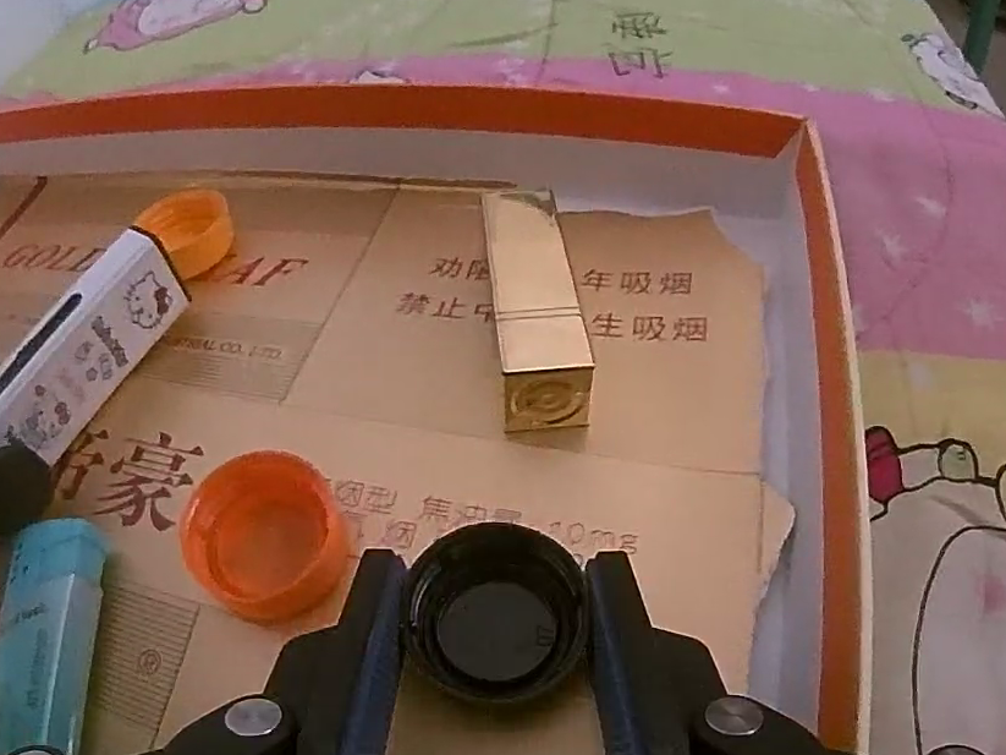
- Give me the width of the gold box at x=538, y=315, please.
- About 0.7 inches
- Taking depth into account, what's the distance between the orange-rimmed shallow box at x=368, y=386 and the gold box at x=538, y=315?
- About 1.6 inches
